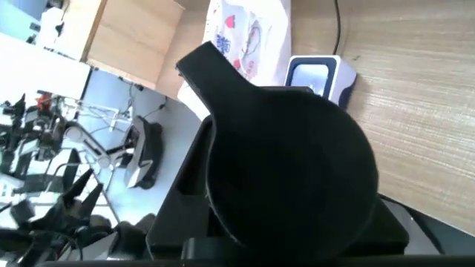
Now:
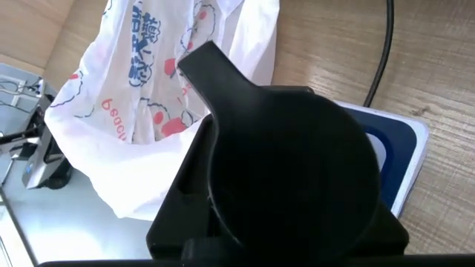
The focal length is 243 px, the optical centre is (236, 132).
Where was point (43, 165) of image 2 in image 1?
[138, 169]
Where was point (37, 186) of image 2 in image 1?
[134, 186]
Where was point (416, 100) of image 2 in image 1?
[355, 51]
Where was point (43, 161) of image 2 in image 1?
[138, 165]
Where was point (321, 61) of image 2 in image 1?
[314, 45]
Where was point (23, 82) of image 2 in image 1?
[117, 110]
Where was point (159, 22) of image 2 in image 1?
[229, 41]
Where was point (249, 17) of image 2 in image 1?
[276, 29]
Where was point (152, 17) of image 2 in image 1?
[226, 38]
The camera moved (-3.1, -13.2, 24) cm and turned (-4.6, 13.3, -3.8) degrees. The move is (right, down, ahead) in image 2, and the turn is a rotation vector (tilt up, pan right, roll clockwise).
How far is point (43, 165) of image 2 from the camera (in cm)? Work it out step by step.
Same point in image 1: (138, 169)
Lens distortion: small
With the camera's turn undone = (138, 169) rotated by (4.6, -13.3, 3.8) degrees = (63, 143)
Disparity in y = 143 - 165 = -22 px
Pixels from centre = 143 - 132 = 11 px
Depth = (focal length * move down - pixels from centre * move ahead) / disparity = (243 * (-13.2) - 11 * 24) / (-22) = (-3207.6 - 264) / (-22) = -3471.6 / (-22) = 157.8 cm
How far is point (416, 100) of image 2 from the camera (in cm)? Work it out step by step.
Same point in image 1: (355, 51)
Lens distortion: small
With the camera's turn undone = (355, 51) rotated by (4.6, -13.3, 3.8) degrees = (299, 42)
Disparity in x = 299 - 416 = -117 px
Pixels from centre = 299 - 236 = 63 px
Depth = (focal length * move right - pixels from centre * move ahead) / disparity = (243 * (-3.1) - 63 * 24) / (-117) = (-753.3 - 1512) / (-117) = -2265.3 / (-117) = 19.4 cm
